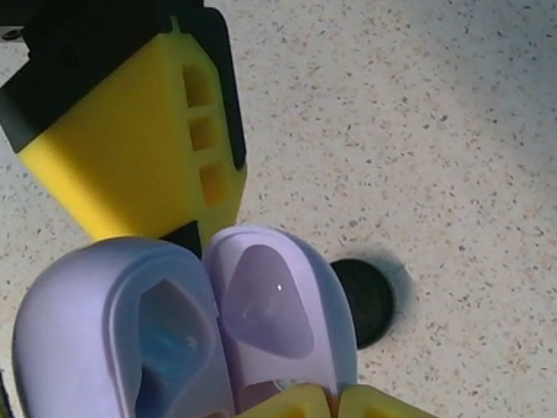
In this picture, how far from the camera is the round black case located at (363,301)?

11.7 inches

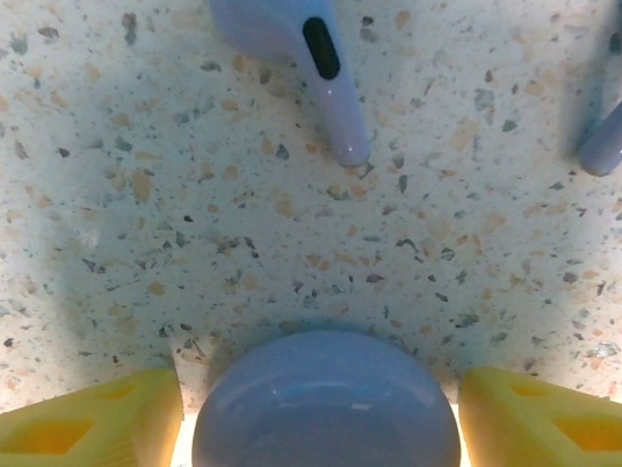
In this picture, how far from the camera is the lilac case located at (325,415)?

2.9 inches

